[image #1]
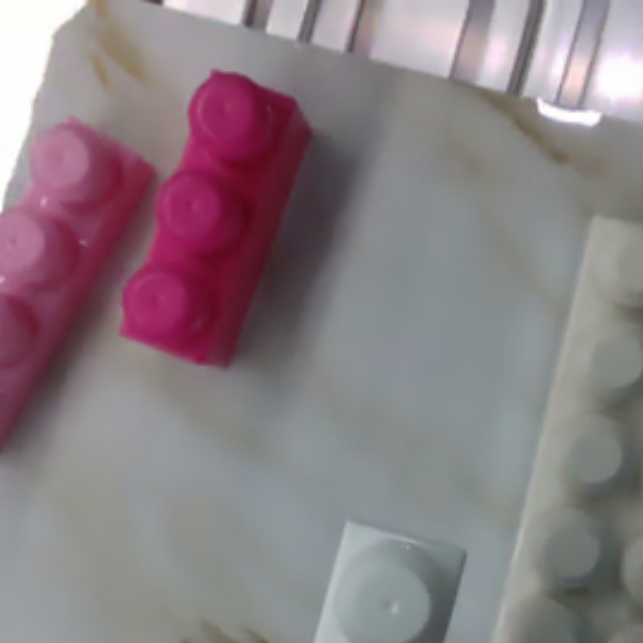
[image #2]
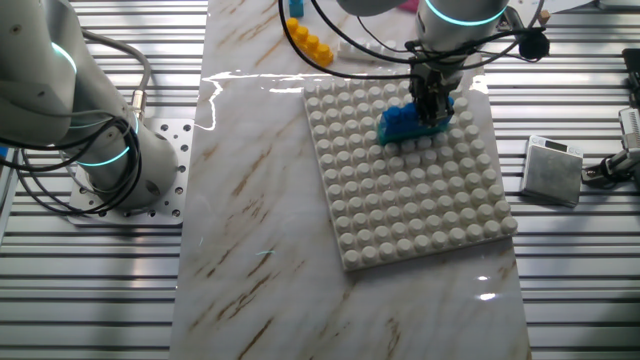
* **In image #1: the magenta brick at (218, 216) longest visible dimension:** 9 centimetres
